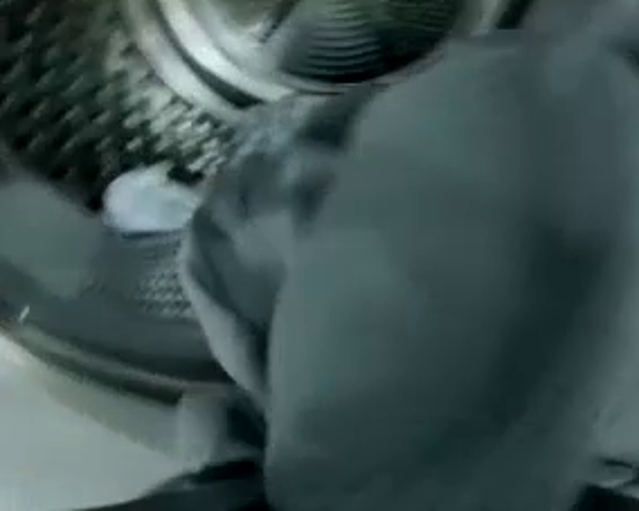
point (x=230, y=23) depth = 18.8 inches
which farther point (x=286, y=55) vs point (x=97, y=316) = Point (x=286, y=55)
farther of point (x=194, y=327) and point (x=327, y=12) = Point (x=327, y=12)
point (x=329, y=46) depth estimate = 19.0 inches
